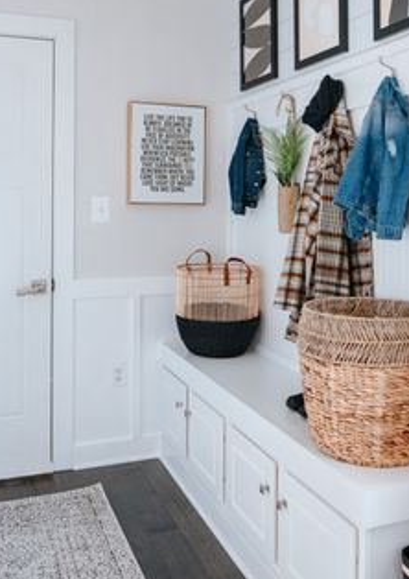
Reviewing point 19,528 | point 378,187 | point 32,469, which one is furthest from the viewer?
point 32,469

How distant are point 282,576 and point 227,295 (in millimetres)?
1252

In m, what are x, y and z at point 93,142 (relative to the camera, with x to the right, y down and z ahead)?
(-0.53, -0.70, 3.10)

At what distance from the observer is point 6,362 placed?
3.06 metres

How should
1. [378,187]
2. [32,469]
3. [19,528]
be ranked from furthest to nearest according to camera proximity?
[32,469]
[19,528]
[378,187]

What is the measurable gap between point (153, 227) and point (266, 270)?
0.62 m

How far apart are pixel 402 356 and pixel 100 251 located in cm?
178

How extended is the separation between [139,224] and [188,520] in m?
1.38

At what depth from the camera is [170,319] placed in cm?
333

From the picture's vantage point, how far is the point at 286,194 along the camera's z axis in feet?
8.78

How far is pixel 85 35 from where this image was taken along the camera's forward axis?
3050mm

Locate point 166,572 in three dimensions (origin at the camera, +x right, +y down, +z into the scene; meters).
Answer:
(-0.13, 0.98, 2.36)

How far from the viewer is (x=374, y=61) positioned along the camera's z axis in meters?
2.19

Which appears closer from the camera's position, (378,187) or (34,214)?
(378,187)

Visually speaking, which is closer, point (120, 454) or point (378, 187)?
point (378, 187)

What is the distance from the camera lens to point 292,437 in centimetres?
202

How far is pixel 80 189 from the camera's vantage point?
3100 millimetres

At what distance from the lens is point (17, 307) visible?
3.05 metres

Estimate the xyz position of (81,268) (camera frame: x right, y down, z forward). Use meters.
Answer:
(-0.59, -0.11, 3.14)

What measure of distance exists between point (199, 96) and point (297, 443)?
195 centimetres

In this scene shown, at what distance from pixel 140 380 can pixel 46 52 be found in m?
1.64

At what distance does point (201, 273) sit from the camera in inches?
118

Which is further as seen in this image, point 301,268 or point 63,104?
point 63,104
